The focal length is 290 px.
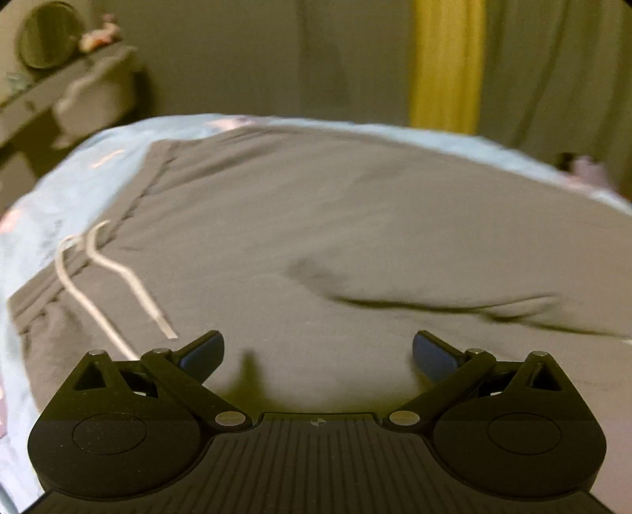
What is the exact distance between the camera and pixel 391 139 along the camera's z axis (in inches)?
13.59

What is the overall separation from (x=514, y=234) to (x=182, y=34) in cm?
147.3

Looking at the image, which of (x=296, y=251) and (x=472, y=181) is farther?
(x=472, y=181)

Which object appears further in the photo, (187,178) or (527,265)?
(187,178)

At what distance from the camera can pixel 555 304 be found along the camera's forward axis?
0.161 meters

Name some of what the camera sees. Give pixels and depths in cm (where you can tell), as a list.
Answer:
- round mirror [47, 35]
- light blue bed sheet [51, 206]
- white drawstring [136, 284]: 21.4 cm
- yellow strip [446, 63]: 73.9 cm

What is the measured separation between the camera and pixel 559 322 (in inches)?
6.19

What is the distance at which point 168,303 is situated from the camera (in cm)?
20.9

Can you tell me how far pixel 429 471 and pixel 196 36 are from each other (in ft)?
4.848

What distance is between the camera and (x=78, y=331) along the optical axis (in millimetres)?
184

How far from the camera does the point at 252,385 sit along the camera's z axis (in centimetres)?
17.3

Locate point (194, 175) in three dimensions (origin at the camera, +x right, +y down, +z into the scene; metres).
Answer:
(-0.141, -0.096, 0.307)

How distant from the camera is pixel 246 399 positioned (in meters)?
0.168

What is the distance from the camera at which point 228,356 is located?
0.607 feet

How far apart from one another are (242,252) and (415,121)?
0.977 meters

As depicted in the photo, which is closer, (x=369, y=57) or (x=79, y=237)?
(x=79, y=237)

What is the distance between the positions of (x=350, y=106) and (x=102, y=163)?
921 millimetres

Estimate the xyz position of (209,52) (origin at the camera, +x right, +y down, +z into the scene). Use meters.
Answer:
(-0.478, -0.915, 0.999)
